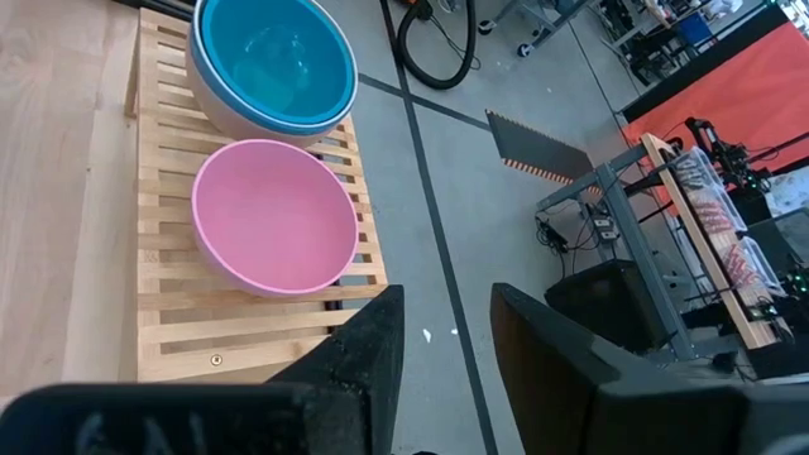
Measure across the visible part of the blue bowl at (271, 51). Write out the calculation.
Physical size ≈ 16.4 cm
Edges: (197, 67), (355, 67)
Size in pixels = 355 - 197 = 158 px
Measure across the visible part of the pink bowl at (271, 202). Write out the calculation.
Physical size ≈ 13.4 cm
Edges: (194, 217), (355, 217)
Size in pixels = 355 - 194 = 161 px
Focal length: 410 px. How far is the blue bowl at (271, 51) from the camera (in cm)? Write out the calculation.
Depth = focal length · physical size / size in pixels = 410 · 16.4 / 158 = 42.6 cm
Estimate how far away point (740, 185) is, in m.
2.323
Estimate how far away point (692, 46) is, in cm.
514.2
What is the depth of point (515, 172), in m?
2.854
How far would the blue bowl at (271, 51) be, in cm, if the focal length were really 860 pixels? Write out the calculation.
Depth = focal length · physical size / size in pixels = 860 · 16.4 / 158 = 89.3 cm
